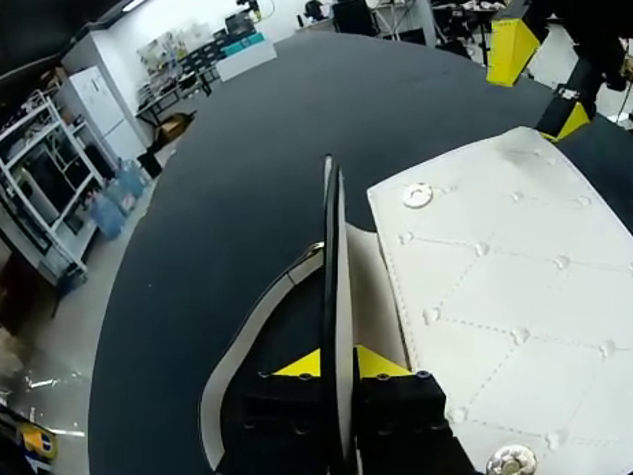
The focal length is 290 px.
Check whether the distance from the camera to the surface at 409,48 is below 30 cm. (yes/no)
No
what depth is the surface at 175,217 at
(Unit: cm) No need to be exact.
39 cm
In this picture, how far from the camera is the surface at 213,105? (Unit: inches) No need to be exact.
36 in
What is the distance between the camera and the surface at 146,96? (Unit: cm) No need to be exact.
447 cm
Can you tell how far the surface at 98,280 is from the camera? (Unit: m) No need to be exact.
2.23 m
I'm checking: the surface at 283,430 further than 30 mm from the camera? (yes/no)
Yes
